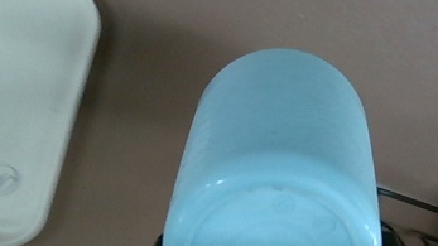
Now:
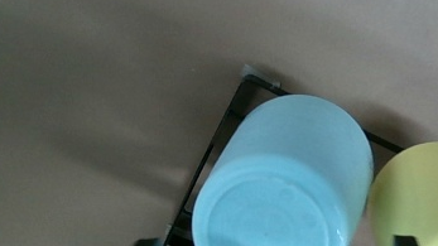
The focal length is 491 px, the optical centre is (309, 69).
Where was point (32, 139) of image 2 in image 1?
out of view
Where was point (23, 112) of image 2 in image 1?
hidden
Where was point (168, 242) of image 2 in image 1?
out of view
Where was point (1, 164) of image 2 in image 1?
out of view
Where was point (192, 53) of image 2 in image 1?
hidden
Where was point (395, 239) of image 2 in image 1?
on the gripper
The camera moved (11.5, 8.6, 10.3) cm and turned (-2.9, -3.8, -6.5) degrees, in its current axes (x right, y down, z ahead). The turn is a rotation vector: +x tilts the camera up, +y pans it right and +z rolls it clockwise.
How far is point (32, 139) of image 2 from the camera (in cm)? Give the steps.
Match in image 1: out of view, so can't triangulate
Depth: about 33.0 cm
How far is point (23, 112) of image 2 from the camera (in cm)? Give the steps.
Match in image 1: hidden, so can't triangulate
Depth: about 32.6 cm
